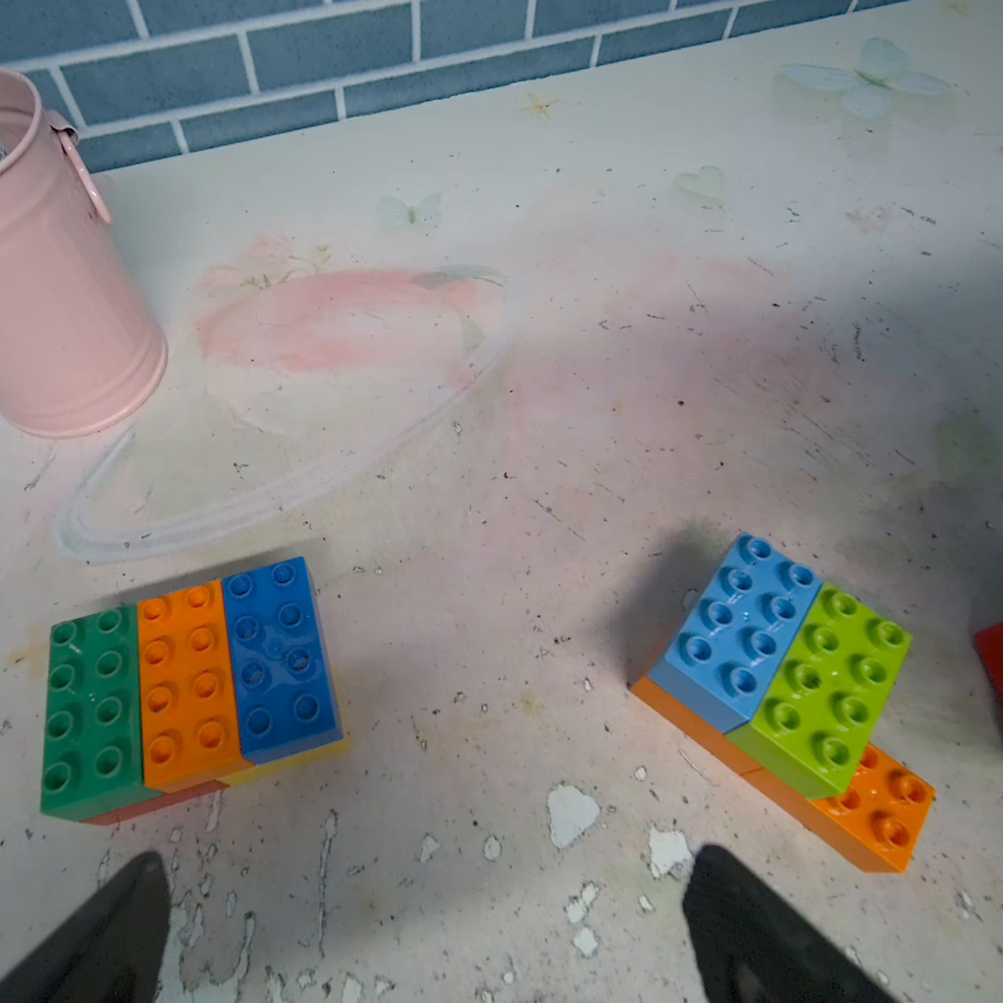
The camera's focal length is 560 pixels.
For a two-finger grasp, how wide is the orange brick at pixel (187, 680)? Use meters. 0.030 meters
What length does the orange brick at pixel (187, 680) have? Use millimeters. 65 millimeters
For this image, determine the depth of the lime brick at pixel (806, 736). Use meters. 0.184 meters
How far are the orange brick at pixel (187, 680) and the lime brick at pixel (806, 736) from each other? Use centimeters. 20.9 centimeters
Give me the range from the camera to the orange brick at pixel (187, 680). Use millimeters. 198 millimeters
